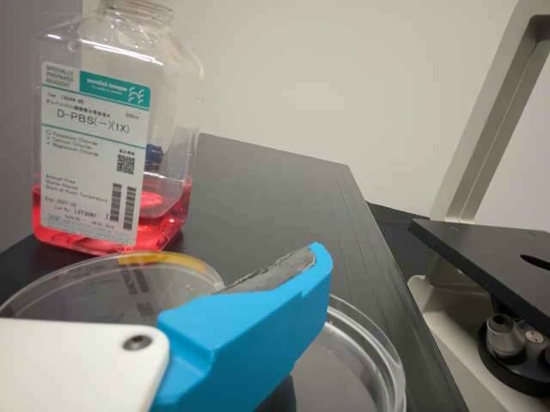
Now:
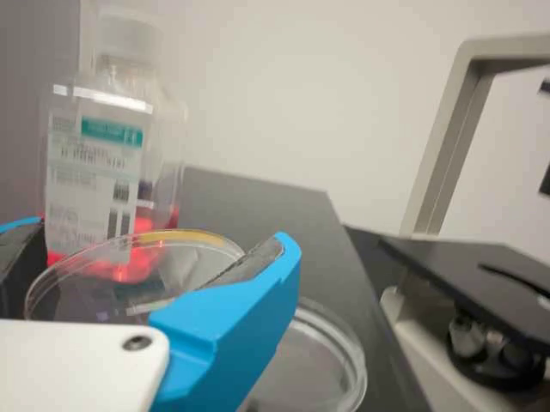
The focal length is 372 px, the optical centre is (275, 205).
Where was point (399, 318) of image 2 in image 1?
[425, 309]
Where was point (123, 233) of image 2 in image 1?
[128, 209]
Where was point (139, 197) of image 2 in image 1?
[146, 169]
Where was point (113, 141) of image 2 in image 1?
[117, 100]
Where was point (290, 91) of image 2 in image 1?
[313, 57]
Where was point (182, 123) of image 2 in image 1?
[197, 83]
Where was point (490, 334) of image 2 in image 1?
[529, 333]
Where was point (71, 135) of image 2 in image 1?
[68, 93]
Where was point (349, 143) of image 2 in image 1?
[373, 116]
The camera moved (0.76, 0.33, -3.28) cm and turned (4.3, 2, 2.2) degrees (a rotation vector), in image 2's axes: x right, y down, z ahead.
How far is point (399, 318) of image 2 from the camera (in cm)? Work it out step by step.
In image 1: (425, 309)
Lens distortion: small
Without the rotation = (425, 309) rotated by (-4.3, -2, -2.2) degrees = (418, 332)
Parallax in x = 418 - 399 = 19 px
Pixels from centre = 418 - 275 = 143 px
Depth = (focal length × move right - pixels from centre × move ahead) / parallax = (372 × 0.76 - 143 × (-3.28)) / 19 = (282.72 - (-469.04)) / 19 = 751.76 / 19 = 39.6 cm
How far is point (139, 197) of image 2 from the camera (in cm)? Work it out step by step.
In image 1: (146, 169)
Lens distortion: small
Without the rotation = (146, 169) rotated by (-4.3, -2, -2.2) degrees = (131, 202)
Parallax in x = 131 - 139 = -8 px, too small to triangulate
Depth by eye ≈ 23.5 cm
